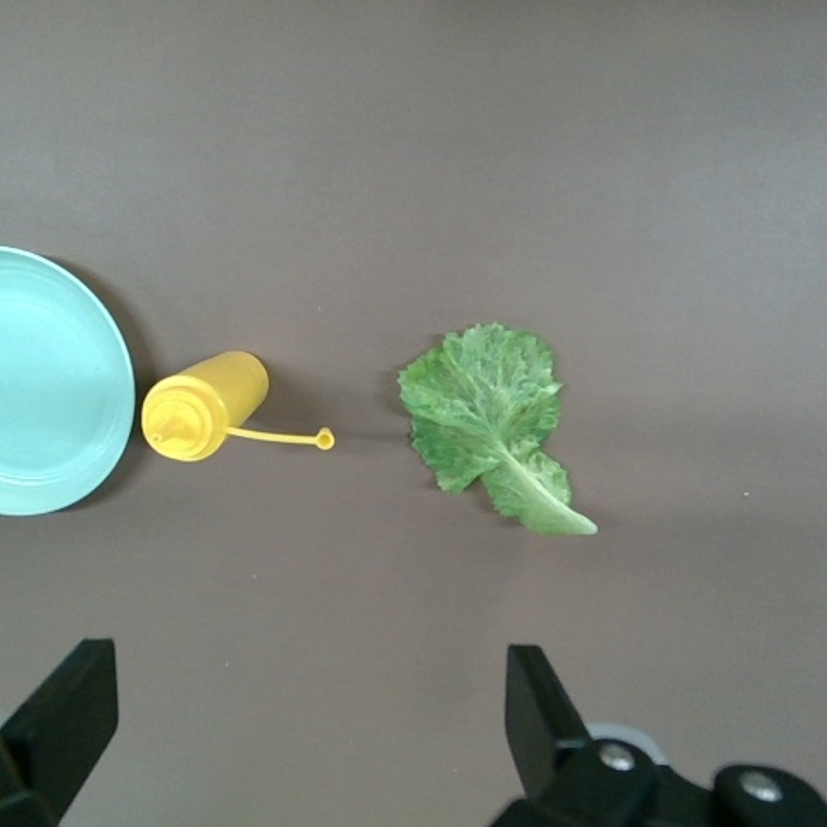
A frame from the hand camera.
**Question:** If the image were spun a whole turn in its own plane, would the yellow squeeze bottle at <193, 409> lie to the right or left of the green lettuce leaf?
**Answer:** left

**Question:** Spin the picture a full turn in its own plane. Which side of the green lettuce leaf is the yellow squeeze bottle at <193, 409> on then, right or left?
**Answer:** left

**Question:** If the robot kept only the right half of the image, would the mint-green plate at <2, 378> still be visible?
**Answer:** no

